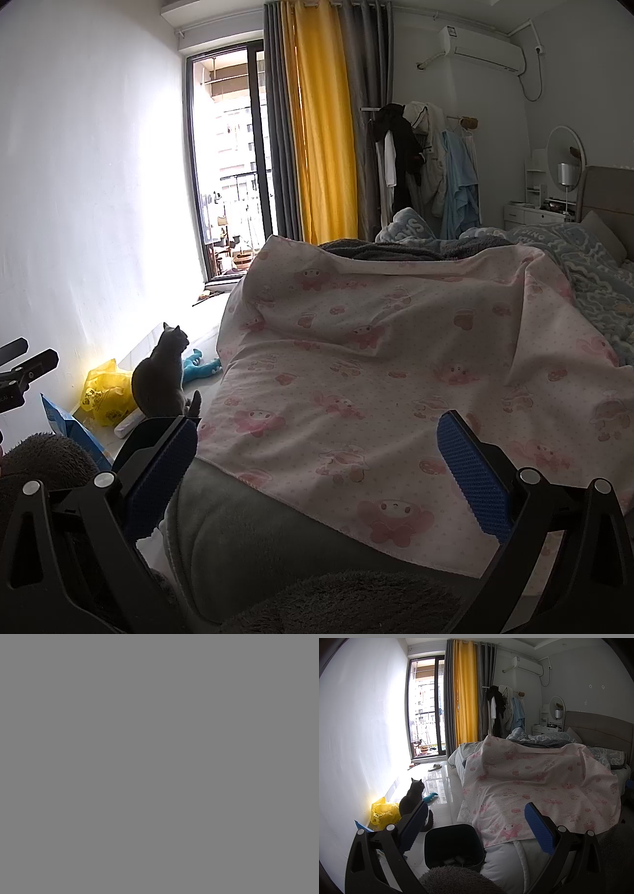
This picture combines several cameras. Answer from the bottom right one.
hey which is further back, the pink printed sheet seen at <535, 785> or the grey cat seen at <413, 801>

I think the grey cat.

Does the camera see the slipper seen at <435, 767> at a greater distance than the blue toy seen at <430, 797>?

yes

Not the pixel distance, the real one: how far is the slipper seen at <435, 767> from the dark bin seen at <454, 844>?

About 158 centimeters.

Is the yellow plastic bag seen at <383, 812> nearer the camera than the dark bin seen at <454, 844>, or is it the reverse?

The dark bin is closer.

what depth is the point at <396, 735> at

It's about 149 centimeters away.

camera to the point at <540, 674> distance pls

Roughly 196 centimeters.

